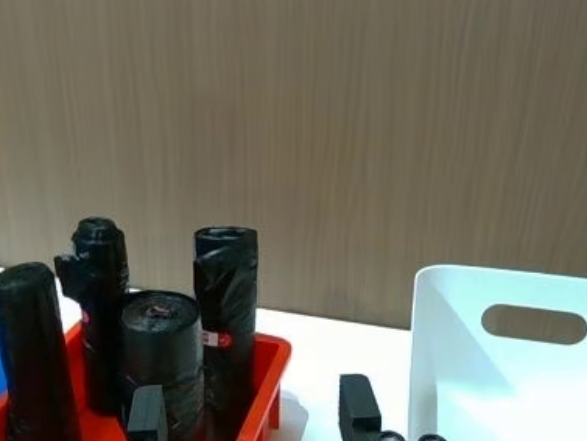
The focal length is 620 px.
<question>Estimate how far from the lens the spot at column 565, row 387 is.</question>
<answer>Around 19.9 inches.</answer>
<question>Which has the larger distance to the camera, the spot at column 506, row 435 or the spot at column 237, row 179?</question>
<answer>The spot at column 237, row 179.</answer>
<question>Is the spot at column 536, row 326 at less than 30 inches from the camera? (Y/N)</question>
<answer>Y.</answer>
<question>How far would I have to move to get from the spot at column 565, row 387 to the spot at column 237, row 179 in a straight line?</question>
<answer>Around 13.4 inches.</answer>
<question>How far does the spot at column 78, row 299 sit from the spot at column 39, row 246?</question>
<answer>Around 11.5 inches.</answer>
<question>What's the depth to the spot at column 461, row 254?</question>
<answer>Around 23.2 inches.</answer>
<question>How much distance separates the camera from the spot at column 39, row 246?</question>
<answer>Around 27.5 inches.</answer>
